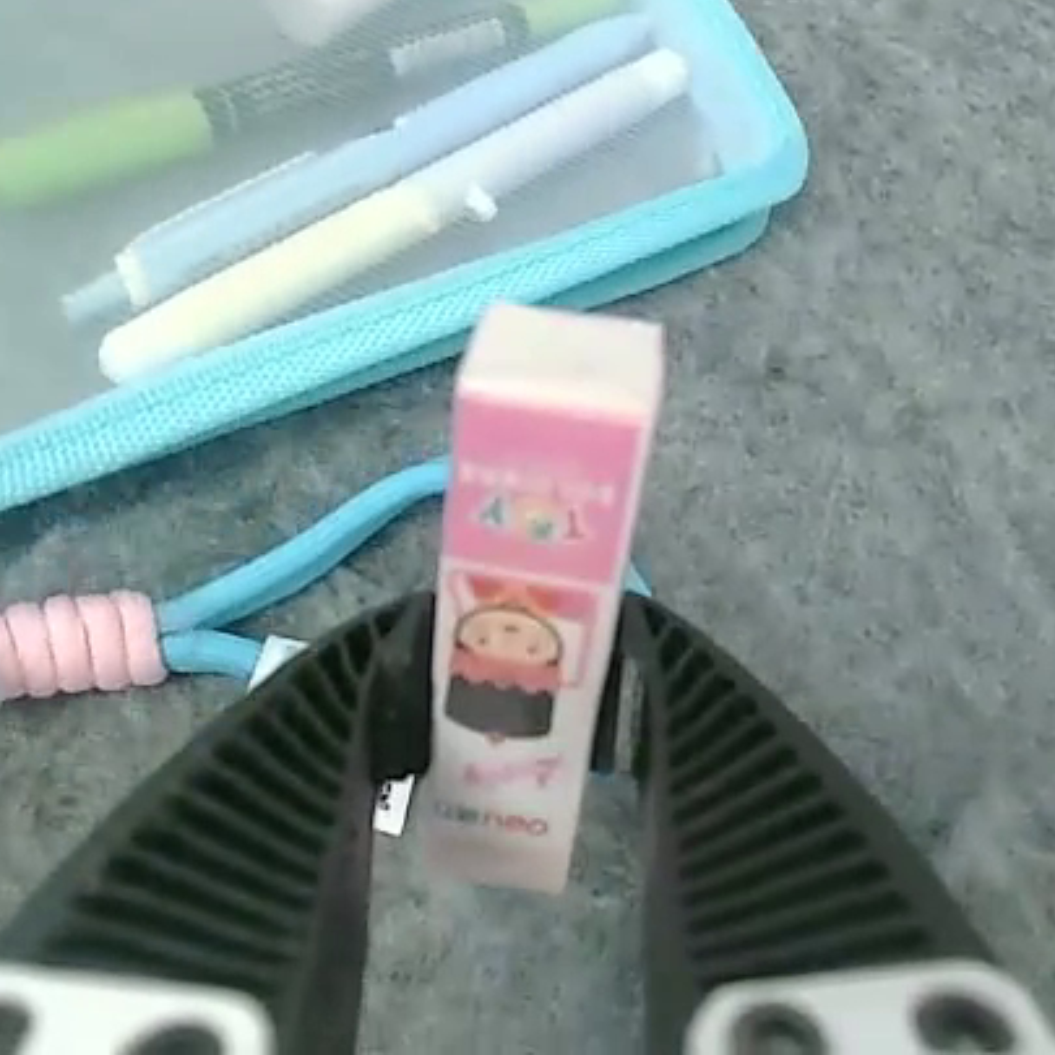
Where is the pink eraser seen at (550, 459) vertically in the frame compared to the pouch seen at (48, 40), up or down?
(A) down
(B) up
A
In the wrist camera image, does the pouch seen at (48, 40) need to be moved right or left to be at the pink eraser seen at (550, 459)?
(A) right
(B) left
A
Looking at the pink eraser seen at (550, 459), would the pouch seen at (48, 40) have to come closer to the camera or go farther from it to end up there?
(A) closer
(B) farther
A
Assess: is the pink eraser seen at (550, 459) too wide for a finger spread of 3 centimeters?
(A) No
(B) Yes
A
